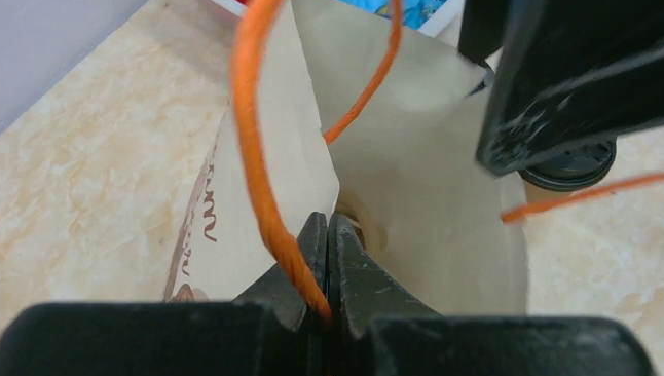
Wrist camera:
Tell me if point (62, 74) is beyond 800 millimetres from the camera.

no

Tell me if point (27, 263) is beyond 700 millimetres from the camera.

no

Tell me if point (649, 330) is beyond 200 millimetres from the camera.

yes

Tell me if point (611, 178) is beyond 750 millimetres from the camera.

no

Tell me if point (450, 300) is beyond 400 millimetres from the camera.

no

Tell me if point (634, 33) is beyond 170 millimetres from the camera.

no

